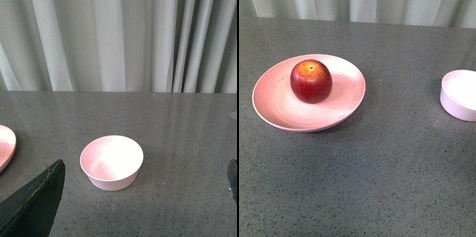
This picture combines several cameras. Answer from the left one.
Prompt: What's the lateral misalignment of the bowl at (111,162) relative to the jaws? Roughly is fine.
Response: 5 centimetres left.

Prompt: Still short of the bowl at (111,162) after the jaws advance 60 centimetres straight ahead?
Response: No.

